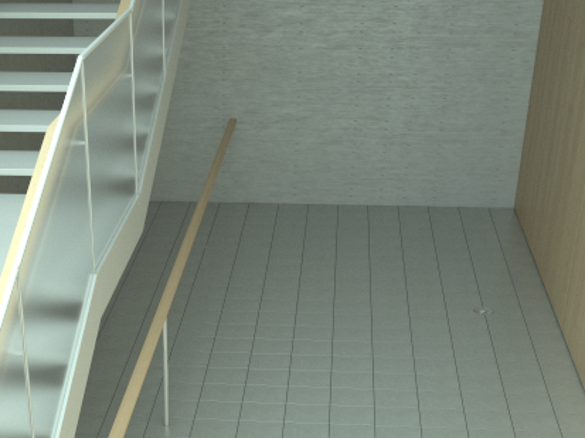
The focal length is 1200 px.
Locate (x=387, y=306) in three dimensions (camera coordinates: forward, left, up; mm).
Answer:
(11069, -837, -740)

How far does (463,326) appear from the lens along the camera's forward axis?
10632 millimetres

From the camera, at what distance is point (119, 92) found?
7294 millimetres

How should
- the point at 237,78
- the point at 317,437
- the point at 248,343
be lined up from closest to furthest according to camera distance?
the point at 317,437
the point at 248,343
the point at 237,78

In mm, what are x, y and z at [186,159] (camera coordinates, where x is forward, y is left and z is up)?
(14112, 1158, 608)

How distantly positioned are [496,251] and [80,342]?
23.9ft

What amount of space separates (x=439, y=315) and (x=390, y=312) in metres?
0.42

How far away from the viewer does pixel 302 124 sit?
13977 millimetres

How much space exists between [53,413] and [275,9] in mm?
8763

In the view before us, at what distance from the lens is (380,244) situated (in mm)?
12812

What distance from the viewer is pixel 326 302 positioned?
11153 millimetres

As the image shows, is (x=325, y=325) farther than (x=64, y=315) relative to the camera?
Yes

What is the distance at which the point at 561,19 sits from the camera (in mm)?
12372

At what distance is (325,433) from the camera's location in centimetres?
856

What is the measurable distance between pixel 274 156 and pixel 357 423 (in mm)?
5742

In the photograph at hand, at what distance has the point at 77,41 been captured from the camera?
31.9 feet

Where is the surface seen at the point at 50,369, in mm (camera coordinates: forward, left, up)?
(5398, 1061, -612)

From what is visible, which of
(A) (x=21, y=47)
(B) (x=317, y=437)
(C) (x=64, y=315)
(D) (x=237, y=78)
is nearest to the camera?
(C) (x=64, y=315)

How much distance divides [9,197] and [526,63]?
7104 millimetres

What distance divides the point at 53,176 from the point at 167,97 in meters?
3.77

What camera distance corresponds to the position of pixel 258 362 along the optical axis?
9791 millimetres

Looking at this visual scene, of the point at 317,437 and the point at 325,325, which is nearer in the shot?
the point at 317,437
